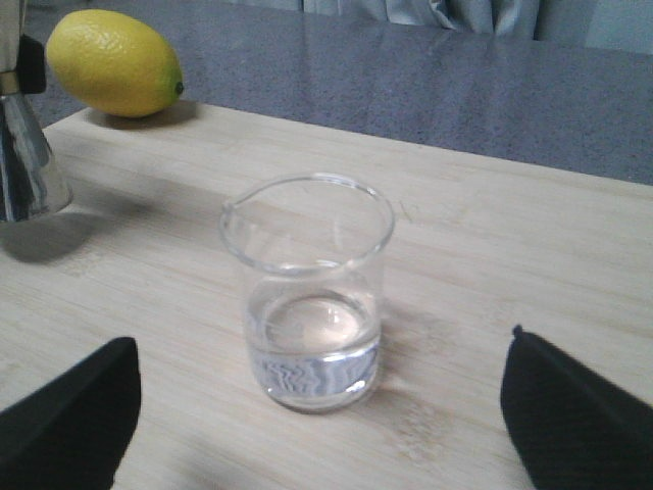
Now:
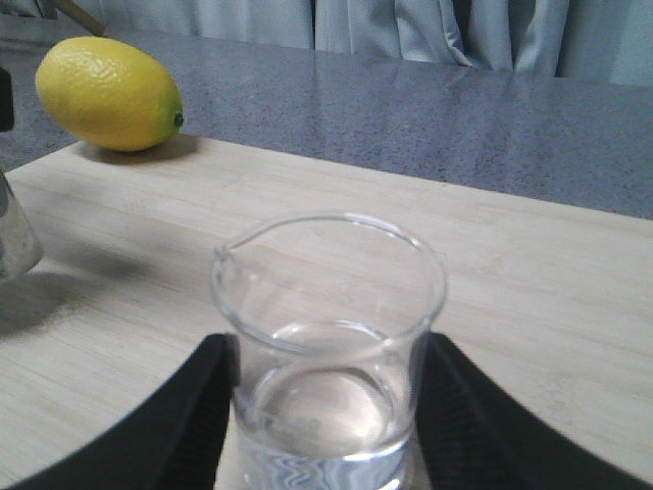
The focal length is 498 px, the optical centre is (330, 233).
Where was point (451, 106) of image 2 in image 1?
[433, 70]
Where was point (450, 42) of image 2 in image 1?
[434, 5]
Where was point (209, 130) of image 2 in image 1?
[205, 95]
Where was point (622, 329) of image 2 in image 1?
[558, 265]
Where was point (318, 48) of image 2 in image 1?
[307, 10]
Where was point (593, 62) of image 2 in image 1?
[569, 25]
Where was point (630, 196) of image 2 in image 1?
[586, 155]
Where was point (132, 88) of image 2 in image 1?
[136, 59]
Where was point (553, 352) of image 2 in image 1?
[499, 283]
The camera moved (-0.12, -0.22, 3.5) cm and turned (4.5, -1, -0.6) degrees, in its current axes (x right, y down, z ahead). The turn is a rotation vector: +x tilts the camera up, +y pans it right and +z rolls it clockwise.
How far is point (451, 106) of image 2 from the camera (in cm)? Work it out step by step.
Same point in image 1: (433, 70)
Lens distortion: small
With the camera's turn undone = (433, 70) rotated by (-4.5, 1, 0.6) degrees = (441, 113)
Shift in x = 441 - 451 = -10 px
Pixels from centre = 441 - 330 = 111 px
Depth = (focal length * move right - pixels from centre * move ahead) / shift = (498 * (-0.12) - 111 * 3.5) / (-10) = (-59.76 - 388.5) / (-10) = -448.26 / (-10) = 44.8 cm
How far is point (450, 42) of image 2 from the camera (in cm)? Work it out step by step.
Same point in image 1: (434, 5)
Lens distortion: small
With the camera's turn undone = (434, 5) rotated by (-4.5, 1, 0.6) degrees = (442, 51)
Shift in y = 51 - 42 = 9 px, too small to triangulate
Estimated depth ≈ 54.3 cm
